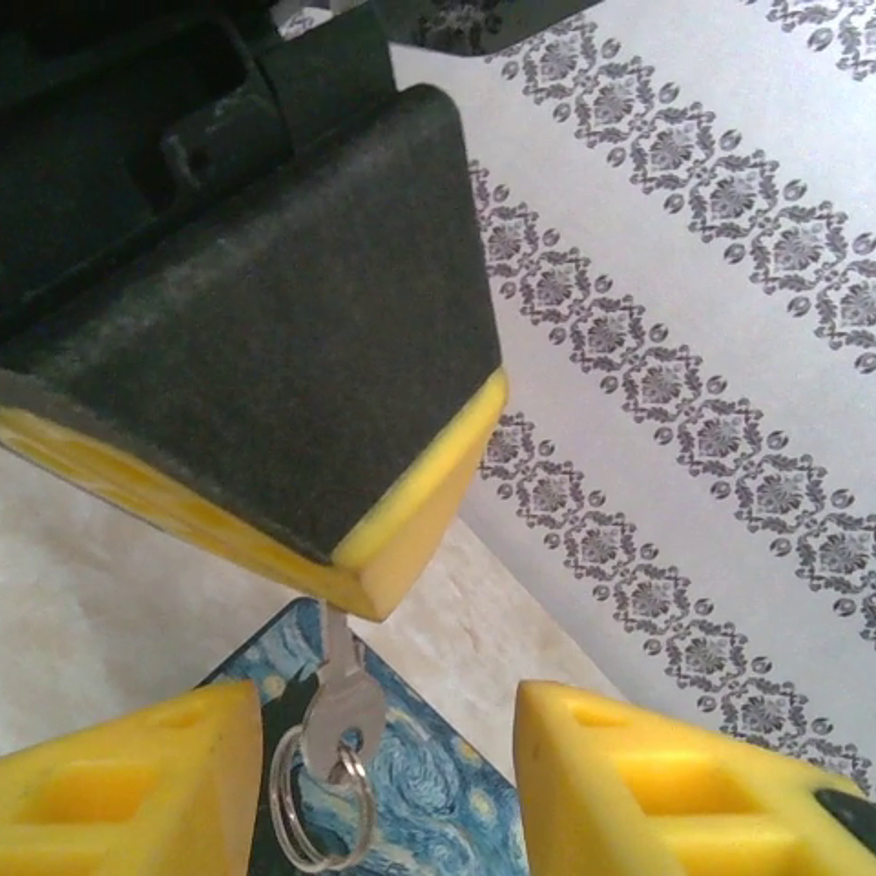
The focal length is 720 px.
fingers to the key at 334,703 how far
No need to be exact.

2 centimeters

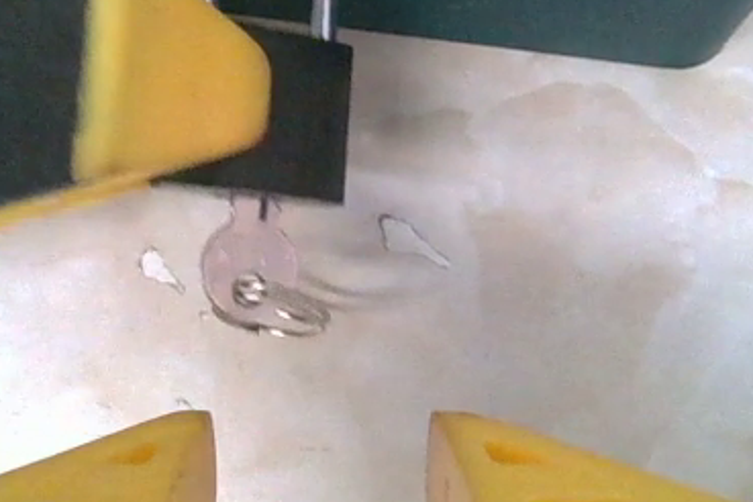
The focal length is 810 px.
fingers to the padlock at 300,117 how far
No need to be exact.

6 centimeters

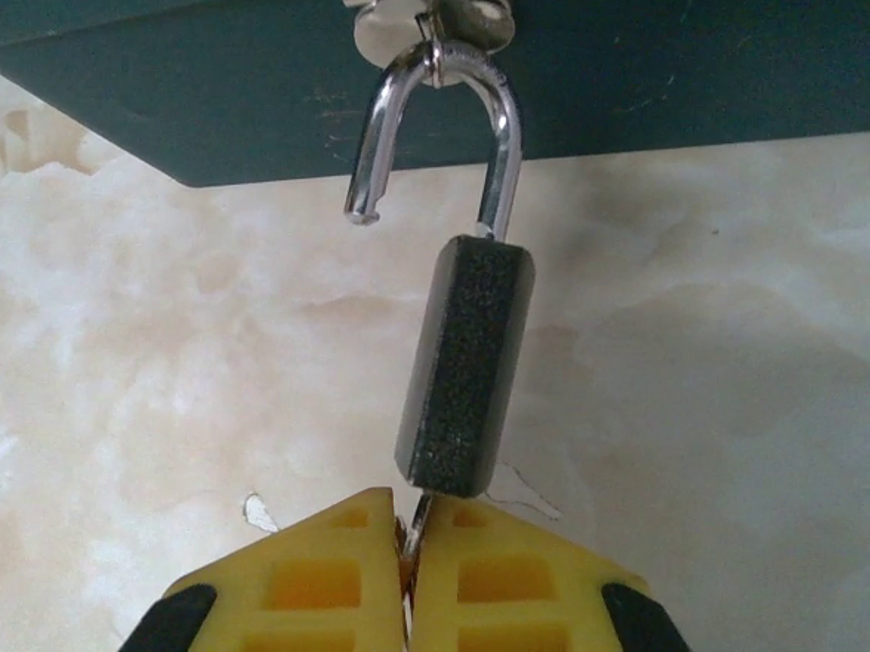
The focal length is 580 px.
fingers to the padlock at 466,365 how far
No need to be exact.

4 centimeters

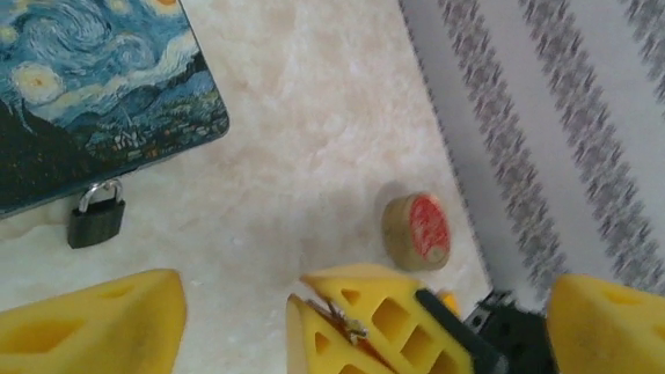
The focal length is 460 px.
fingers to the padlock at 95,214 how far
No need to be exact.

26 centimeters

